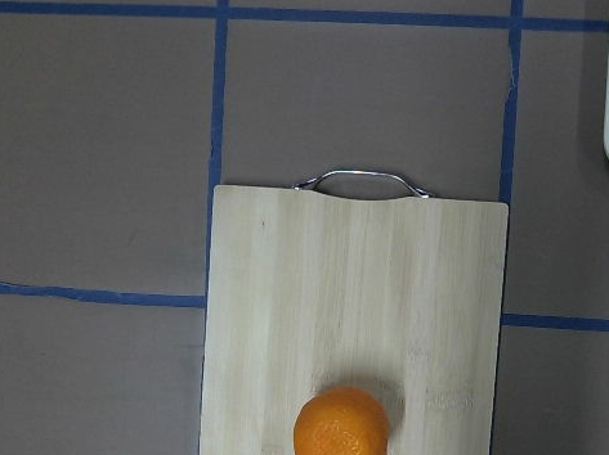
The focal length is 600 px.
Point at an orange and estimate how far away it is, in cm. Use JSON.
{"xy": [340, 428], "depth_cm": 42.6}
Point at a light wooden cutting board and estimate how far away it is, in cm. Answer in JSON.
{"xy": [375, 296], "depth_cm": 49.1}
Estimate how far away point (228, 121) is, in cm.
49.8
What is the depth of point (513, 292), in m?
0.49
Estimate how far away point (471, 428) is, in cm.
49.3
